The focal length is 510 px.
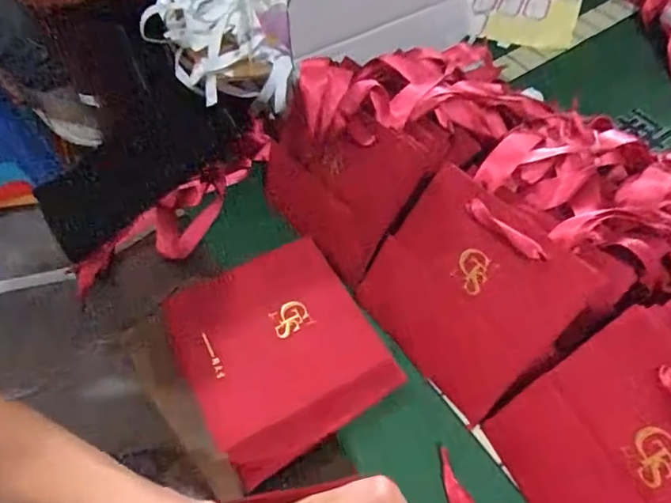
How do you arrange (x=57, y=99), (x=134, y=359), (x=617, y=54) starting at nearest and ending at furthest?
1. (x=134, y=359)
2. (x=617, y=54)
3. (x=57, y=99)

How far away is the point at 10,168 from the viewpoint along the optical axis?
3.300 feet

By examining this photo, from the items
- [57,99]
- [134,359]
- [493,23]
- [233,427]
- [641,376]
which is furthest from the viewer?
[57,99]

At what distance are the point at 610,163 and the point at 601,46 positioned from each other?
290 mm

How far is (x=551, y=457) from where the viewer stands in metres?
0.330

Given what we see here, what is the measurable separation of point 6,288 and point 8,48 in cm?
48.9

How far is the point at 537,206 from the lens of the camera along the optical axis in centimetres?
37.1

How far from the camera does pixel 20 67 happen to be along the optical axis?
0.870 meters

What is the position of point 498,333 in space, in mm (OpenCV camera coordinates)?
(117, 59, 368)

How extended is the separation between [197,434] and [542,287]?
0.918ft

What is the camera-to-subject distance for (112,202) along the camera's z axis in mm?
1100

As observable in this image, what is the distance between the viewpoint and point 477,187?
0.371 m

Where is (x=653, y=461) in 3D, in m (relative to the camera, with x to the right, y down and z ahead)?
(0.182, 0.120, 0.292)

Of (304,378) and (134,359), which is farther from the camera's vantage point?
(134,359)

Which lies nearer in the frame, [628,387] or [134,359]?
[628,387]

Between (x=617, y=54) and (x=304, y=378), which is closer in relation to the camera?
(x=304, y=378)

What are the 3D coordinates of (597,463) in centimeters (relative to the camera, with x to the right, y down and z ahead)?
(16.0, 12.9, 31.2)

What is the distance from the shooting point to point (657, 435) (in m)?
0.292

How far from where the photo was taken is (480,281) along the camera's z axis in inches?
14.58

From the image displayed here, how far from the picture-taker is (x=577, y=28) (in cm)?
62.2

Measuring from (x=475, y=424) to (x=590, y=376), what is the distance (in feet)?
0.300

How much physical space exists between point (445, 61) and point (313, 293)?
0.732 feet

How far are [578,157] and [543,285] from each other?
10.7 centimetres
